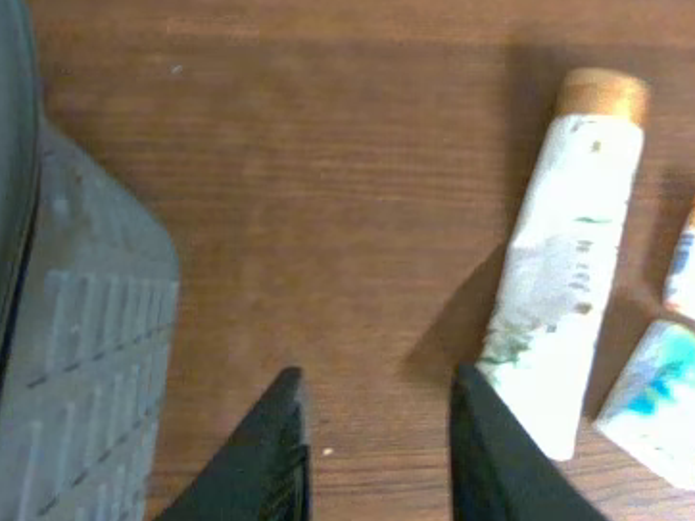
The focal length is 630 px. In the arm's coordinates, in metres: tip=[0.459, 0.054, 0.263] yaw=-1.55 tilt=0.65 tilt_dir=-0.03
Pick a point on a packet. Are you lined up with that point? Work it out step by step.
Packet: at (678, 381)
Spot straight below the gripper: (365, 326)
Gap right in the picture ≈ 0.166 m
Gap up in the picture ≈ -0.027 m
Picture right, in the arm's axes = (cos(yaw), sin(yaw)) = (cos(-1.55), sin(-1.55)) = (0.021, -1.000)
Picture up, in the arm's axes = (-sin(yaw), cos(yaw)) = (1.000, 0.021)
Move = gap right * picture right + gap up * picture up = 0.166 * (0.021, -1.000) + (-0.027) * (1.000, 0.021) = (-0.024, -0.167) m
Target = tip + move = (0.459, 0.054) + (-0.024, -0.167) = (0.435, -0.113) m
Distance to move = sqrt((-0.024)^2 + (-0.167)^2) = 0.169 m
Lined up (within 0.02 m)? 0.169 >= 0.02, so no
